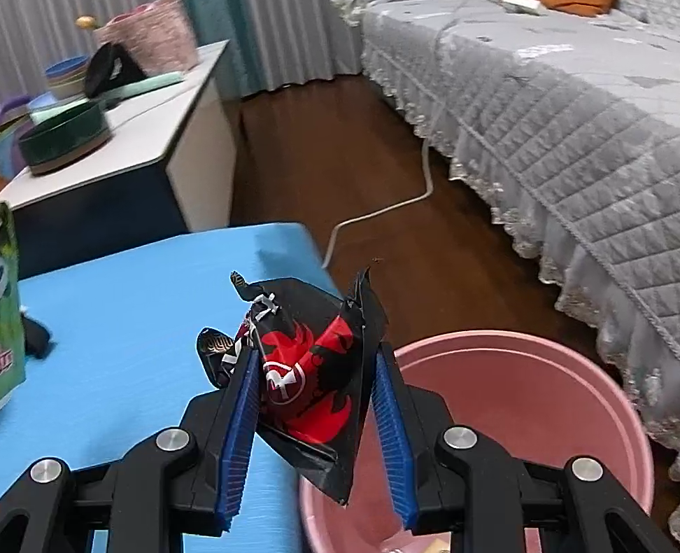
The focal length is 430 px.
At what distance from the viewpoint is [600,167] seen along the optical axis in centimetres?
46.3

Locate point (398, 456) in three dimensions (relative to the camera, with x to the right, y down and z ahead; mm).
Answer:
(12, 37, 83)

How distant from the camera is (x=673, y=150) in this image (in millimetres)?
330

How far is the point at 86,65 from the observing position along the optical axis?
79.6 cm

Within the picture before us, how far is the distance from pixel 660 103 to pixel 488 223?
23.45 inches

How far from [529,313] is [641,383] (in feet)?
0.95

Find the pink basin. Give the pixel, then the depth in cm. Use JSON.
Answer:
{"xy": [581, 425], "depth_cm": 30.6}

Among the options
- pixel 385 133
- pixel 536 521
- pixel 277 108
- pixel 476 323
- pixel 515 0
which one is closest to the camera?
pixel 536 521

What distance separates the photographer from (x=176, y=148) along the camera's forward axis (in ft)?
1.61

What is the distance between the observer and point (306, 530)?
239mm

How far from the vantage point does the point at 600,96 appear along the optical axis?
1.397 feet

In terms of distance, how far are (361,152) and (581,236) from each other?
36.66 inches

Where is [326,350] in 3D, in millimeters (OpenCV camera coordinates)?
(-4, 20, 114)

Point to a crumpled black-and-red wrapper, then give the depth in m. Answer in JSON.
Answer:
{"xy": [307, 376], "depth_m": 0.113}

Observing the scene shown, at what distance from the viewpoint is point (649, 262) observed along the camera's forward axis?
40.8cm

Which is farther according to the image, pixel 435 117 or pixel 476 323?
pixel 435 117

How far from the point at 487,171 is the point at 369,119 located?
886mm

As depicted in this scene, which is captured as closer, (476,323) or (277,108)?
(476,323)

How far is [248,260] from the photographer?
421 mm
